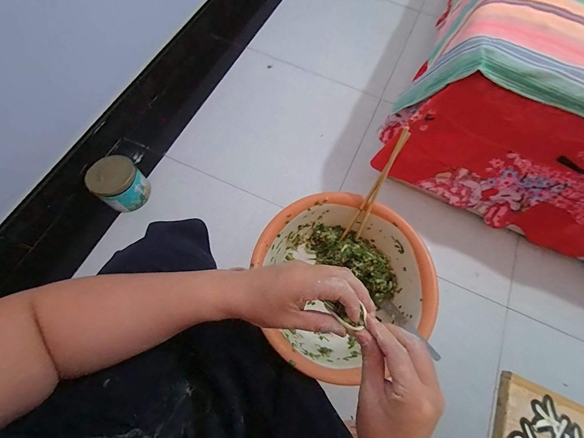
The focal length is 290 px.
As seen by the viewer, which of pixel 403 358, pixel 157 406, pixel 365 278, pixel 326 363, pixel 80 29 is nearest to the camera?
pixel 403 358

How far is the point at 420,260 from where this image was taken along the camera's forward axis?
47.8 cm

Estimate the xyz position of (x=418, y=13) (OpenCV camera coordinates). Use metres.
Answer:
(0.588, -0.954, 1.340)

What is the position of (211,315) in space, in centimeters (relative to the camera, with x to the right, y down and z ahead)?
(-7.9, 9.6, 28.6)

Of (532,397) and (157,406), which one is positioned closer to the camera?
(532,397)

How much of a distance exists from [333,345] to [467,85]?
588 mm

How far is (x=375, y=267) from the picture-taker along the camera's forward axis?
533 mm

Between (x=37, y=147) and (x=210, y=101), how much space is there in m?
0.531

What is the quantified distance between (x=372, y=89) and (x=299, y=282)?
1102 millimetres

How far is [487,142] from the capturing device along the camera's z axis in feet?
2.284

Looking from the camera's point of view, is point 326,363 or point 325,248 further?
point 325,248

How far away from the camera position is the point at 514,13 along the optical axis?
58.5 cm

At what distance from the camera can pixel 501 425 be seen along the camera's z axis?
0.291 meters

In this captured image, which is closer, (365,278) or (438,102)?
(365,278)

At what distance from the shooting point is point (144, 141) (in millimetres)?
1082

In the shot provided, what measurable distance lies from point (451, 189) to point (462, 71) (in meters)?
0.372

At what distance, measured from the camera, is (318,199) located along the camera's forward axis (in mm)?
502

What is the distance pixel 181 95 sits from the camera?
1.154 meters

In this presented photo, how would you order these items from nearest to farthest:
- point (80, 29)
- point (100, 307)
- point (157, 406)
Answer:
point (100, 307) → point (157, 406) → point (80, 29)

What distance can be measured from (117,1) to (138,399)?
2.815 ft

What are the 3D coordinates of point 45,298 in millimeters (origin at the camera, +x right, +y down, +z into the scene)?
(-239, 77, 280)

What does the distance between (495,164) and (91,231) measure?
1239mm

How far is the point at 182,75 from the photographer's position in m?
1.117
